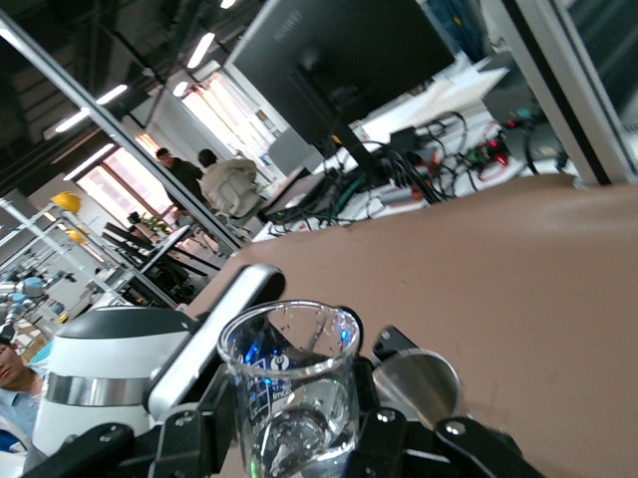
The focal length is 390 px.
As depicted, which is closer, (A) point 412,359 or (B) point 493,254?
(A) point 412,359

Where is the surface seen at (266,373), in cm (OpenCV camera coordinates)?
(-1.7, 4.2, 12.2)

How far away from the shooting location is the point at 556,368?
308 millimetres

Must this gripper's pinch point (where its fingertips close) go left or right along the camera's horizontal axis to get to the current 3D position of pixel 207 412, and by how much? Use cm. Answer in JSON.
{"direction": "left", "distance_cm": 2.5}

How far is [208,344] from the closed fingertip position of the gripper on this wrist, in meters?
0.089

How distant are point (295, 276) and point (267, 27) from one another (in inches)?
22.51

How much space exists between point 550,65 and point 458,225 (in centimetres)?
25.1

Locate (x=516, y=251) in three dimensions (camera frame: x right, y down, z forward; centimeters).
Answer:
(22.1, 1.3, 43.6)

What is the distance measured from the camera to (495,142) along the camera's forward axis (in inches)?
25.04

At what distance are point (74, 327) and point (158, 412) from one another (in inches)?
5.44

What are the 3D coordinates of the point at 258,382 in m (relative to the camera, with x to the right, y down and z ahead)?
(-0.020, 0.046, 0.124)

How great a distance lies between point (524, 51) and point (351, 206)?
640 mm

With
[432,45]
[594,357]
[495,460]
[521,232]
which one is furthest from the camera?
[432,45]

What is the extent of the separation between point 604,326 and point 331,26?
730 mm

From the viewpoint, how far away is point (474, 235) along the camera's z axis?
1.683 ft

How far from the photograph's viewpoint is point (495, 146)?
63.2cm

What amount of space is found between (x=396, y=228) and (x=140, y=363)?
0.498m

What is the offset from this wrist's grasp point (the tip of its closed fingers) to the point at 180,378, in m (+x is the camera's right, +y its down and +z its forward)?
(-0.069, 0.019, 0.054)

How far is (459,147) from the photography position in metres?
0.777

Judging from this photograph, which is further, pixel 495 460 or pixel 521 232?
pixel 521 232

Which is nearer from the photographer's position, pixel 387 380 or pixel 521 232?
pixel 387 380

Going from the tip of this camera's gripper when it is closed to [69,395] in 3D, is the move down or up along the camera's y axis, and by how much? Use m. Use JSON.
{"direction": "down", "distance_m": 0.050}

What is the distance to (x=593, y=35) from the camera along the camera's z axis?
47.3 cm

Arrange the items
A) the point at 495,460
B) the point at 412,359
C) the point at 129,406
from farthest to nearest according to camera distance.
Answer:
the point at 129,406 > the point at 412,359 > the point at 495,460

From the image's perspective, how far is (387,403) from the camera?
0.142m

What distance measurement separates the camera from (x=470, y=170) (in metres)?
0.672

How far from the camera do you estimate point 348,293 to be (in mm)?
628
